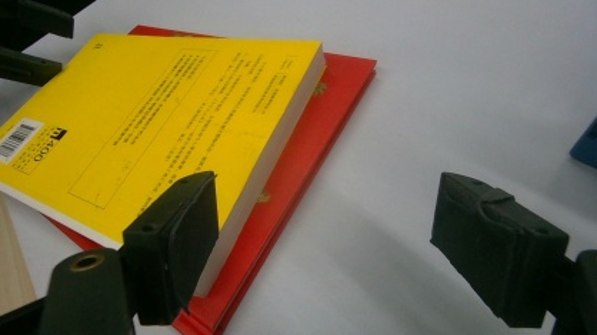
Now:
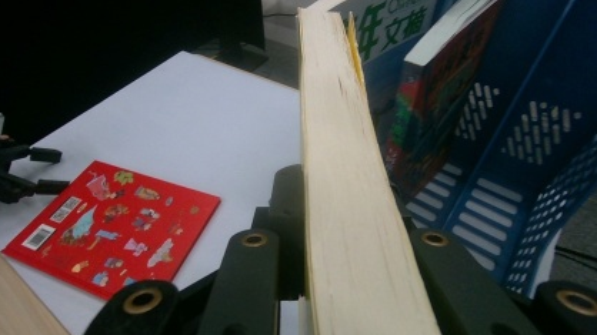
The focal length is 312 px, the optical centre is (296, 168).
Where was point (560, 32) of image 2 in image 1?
out of view
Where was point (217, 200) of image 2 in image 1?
[369, 70]
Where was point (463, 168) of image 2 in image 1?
out of view
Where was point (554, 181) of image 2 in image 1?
out of view
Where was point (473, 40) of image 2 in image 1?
out of view
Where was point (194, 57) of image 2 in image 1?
out of view
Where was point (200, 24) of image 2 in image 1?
out of view
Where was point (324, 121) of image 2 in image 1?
out of view
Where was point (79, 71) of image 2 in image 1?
out of view
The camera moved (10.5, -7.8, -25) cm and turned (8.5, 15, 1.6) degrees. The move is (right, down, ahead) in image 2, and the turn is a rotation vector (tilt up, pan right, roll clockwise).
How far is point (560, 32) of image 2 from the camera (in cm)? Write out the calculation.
Match in image 1: out of view, so can't triangulate
Depth ≈ 29.5 cm
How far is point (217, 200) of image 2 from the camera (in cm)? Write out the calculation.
Match in image 1: (369, 70)
Lens distortion: small
With the camera's turn undone = (369, 70) rotated by (-8.5, -15, -1.6) degrees = (283, 120)
Parallax in y = 120 - 200 = -80 px
Pixels from centre = 120 - 168 = -48 px
Depth = (focal length * move down - pixels from centre * move ahead) / parallax = (312 * (-7.8) - (-48) * (-25)) / (-80) = (-2433.6 - 1200) / (-80) = -3633.6 / (-80) = 45.4 cm
